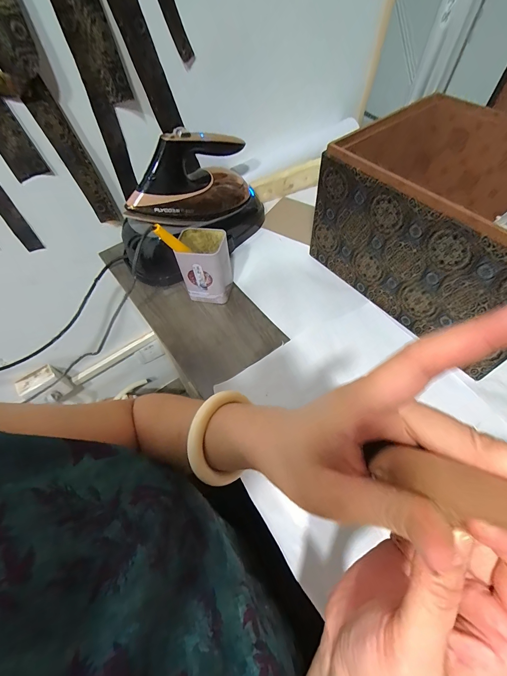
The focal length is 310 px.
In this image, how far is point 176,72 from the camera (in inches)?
20.57

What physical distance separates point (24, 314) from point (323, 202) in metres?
0.574

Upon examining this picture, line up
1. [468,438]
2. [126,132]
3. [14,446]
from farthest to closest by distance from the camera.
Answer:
1. [126,132]
2. [14,446]
3. [468,438]

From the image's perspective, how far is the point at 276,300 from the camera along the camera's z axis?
56.0 cm

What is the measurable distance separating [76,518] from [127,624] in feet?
0.212

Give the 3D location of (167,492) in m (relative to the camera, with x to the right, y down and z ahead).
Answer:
(-0.068, 0.122, 0.247)

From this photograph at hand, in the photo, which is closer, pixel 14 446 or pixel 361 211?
pixel 14 446

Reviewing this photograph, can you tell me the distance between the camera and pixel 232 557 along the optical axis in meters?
0.257

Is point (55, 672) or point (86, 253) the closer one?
point (55, 672)

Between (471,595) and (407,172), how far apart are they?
640 mm

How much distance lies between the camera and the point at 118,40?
38.4cm

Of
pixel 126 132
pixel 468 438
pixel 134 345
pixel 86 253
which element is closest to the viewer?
pixel 468 438

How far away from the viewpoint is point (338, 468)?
0.150m

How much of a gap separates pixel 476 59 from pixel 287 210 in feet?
1.476

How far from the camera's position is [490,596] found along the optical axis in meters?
0.154

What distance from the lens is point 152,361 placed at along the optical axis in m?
0.966

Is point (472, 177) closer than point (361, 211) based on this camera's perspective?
No

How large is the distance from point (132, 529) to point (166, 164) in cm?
47.0

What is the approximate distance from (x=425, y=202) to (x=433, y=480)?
14.14 inches

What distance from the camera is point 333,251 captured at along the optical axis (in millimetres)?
545

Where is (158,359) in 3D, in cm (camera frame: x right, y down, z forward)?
(-29.7, 6.8, 97.0)

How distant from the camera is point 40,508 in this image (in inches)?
7.08

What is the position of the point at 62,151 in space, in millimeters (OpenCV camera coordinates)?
(-284, -278, 461)
